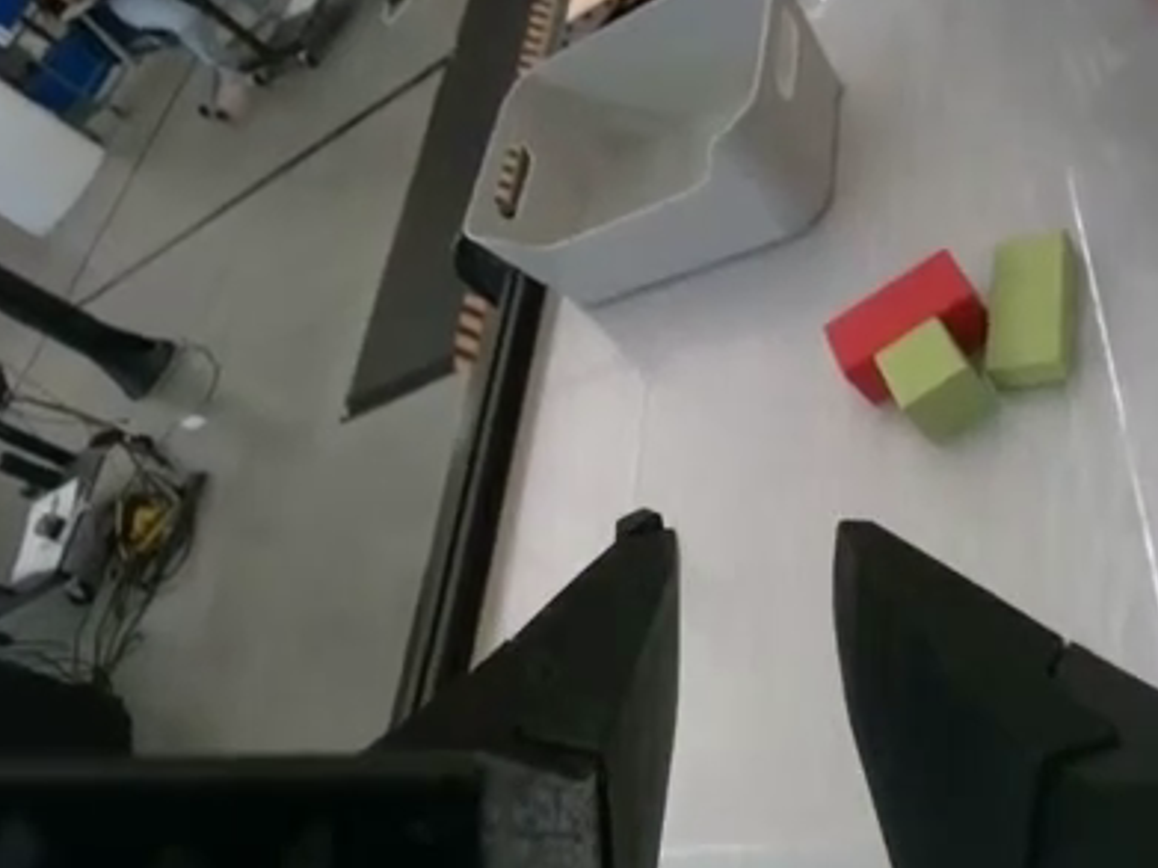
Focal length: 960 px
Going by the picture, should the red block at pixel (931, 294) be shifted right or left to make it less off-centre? Left.
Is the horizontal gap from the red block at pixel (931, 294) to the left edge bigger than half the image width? Yes.
